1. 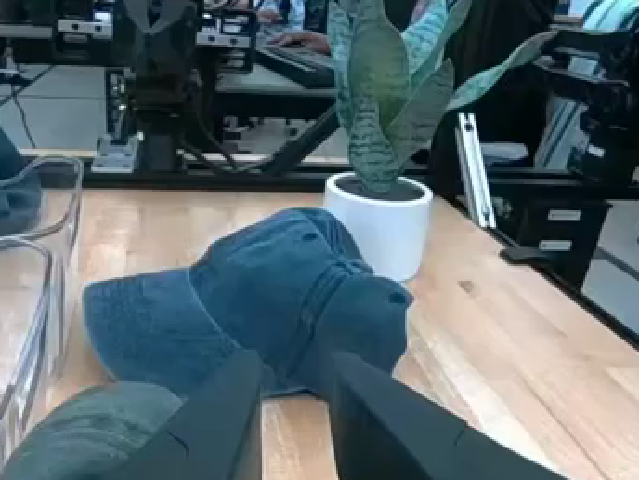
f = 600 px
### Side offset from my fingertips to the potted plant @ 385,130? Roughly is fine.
0.12 m right, more or less.

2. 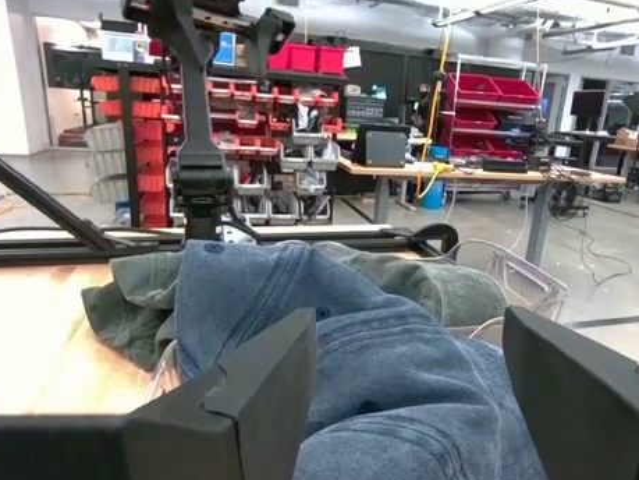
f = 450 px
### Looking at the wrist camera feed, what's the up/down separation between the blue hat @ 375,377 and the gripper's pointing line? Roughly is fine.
I'd say 0.09 m down.

